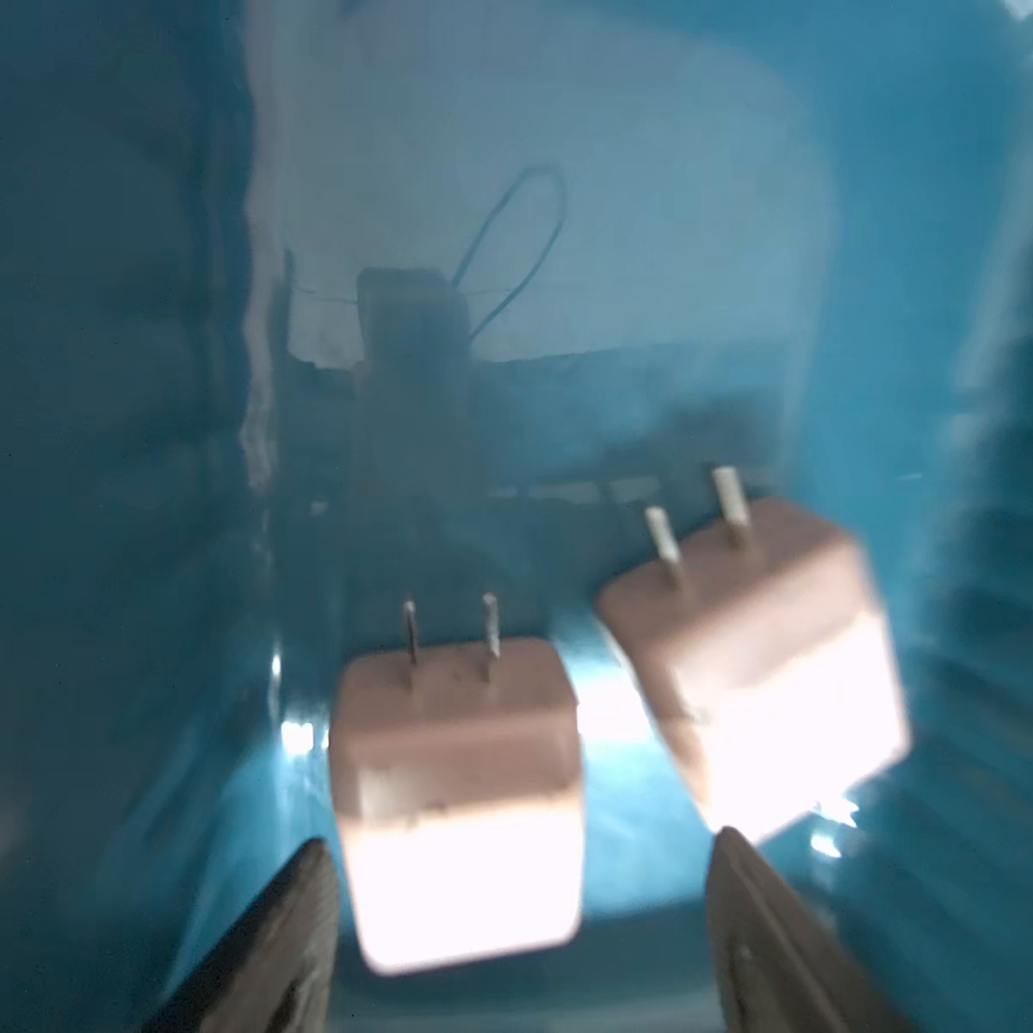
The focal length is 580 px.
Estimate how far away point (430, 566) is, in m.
0.11
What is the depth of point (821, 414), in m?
0.11
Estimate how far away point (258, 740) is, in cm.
10.5
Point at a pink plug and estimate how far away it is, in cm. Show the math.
Pixel: (457, 760)
Edges: (333, 793), (581, 772)
Apparent size = √((581 − 333)² + (793 − 772)²) = 249 px
Actual size ≈ 3.9 cm
Depth = focal length × actual size ÷ apparent size = 580 × 3.9 ÷ 249 = 9.1 cm
